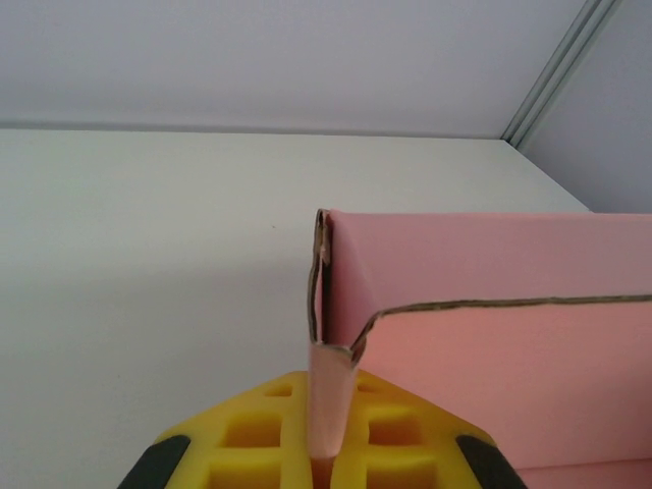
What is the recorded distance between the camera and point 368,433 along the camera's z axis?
6.7cm

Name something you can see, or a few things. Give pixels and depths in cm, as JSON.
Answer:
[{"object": "paper box", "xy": [489, 336], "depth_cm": 10.1}]

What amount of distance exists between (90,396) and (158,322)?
0.208 ft

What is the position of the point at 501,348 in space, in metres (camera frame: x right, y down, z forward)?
(0.047, 0.028, 0.105)

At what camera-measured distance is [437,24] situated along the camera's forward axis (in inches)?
21.98

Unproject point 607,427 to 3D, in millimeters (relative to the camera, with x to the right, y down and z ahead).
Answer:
(97, 62, 134)

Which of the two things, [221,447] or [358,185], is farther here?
[358,185]

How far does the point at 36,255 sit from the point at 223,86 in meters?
0.305

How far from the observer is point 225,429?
0.066 meters

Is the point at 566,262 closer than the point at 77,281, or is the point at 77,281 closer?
the point at 566,262

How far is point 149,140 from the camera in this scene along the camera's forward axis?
0.441m

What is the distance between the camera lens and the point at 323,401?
0.200ft

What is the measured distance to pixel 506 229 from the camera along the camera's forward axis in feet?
0.280

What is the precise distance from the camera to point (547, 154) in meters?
0.748

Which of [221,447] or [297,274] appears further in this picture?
[297,274]

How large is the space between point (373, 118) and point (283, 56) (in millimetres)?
192

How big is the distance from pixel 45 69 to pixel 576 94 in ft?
2.582

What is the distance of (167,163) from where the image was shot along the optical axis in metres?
0.419
